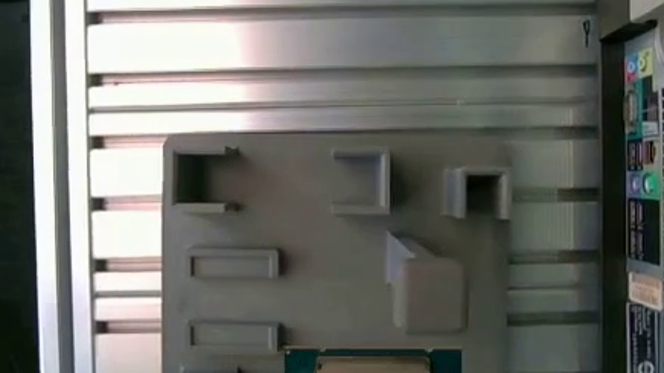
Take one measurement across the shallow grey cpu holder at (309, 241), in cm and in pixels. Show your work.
True size ~ 21.5 cm
Opposite edges: (163, 295), (503, 295)
Size in the image = 503 - 163 = 340 px
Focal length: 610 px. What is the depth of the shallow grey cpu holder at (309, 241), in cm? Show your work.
Distance = focal length * true size / size in the image = 610 * 21.5 / 340 = 38.6 cm
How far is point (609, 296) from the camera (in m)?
0.37
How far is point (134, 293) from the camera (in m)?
0.39
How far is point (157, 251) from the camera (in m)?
0.39
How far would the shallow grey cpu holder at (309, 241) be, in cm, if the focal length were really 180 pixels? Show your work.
Distance = focal length * true size / size in the image = 180 * 21.5 / 340 = 11.4 cm
